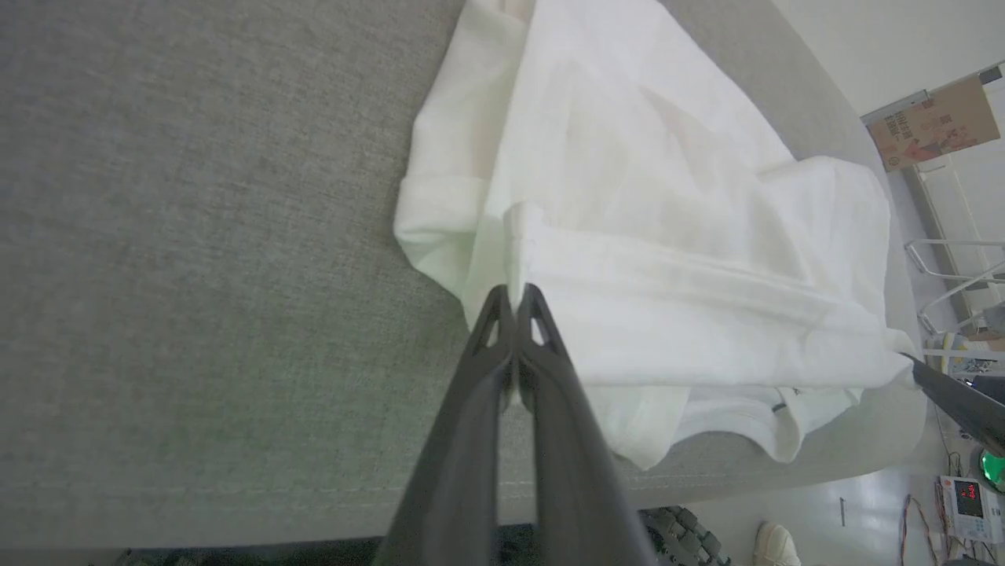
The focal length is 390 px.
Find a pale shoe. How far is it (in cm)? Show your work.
Pixel: (773, 544)
Edge pixels: (754, 543), (794, 543)
Size in the image = 794 − 754 = 40 px
Physical size ≈ 9.8 cm
Depth = focal length × physical size / size in the image = 390 × 9.8 / 40 = 95.6 cm
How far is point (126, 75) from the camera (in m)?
0.104
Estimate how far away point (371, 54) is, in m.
0.143
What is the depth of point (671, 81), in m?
0.216
